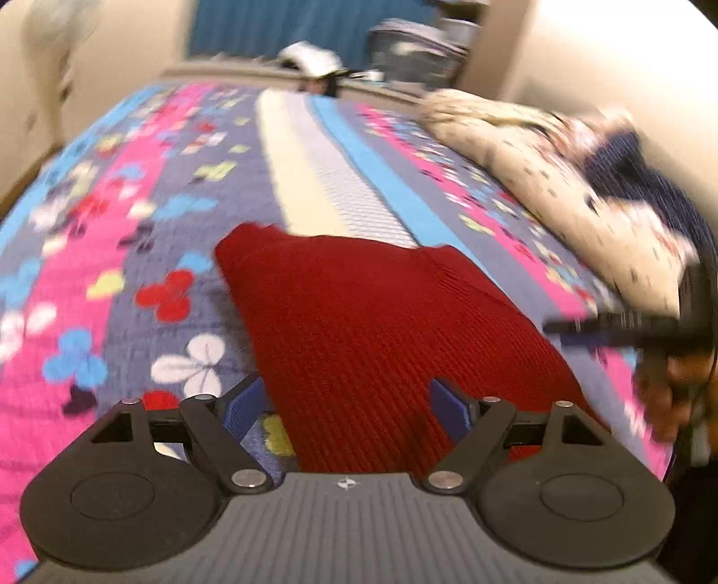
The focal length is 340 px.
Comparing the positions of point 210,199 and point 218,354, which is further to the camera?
point 210,199

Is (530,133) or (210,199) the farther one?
(530,133)

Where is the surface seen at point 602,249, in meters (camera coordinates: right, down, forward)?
(0.626, -0.126, 0.648)

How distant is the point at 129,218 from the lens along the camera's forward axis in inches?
14.32

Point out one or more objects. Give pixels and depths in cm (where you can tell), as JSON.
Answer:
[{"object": "flowered bedspread", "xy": [135, 225], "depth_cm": 35.8}, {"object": "red knit garment", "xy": [359, 315]}, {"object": "basket", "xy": [413, 50], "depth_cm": 167.5}]

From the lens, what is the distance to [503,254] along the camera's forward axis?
564mm

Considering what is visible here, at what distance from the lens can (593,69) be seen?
124.0 cm

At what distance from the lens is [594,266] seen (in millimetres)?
682

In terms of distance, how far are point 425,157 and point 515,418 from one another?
39.14 inches

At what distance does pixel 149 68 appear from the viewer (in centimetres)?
125.1

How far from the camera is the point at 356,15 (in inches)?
70.93

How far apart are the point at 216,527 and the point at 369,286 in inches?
7.91

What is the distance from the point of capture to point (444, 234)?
1.780ft

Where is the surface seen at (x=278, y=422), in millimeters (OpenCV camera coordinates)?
(-53, 90, 235)

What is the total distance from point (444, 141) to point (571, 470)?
4.455 ft

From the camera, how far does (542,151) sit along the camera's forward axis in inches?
39.32

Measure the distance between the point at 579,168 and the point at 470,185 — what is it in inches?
24.68
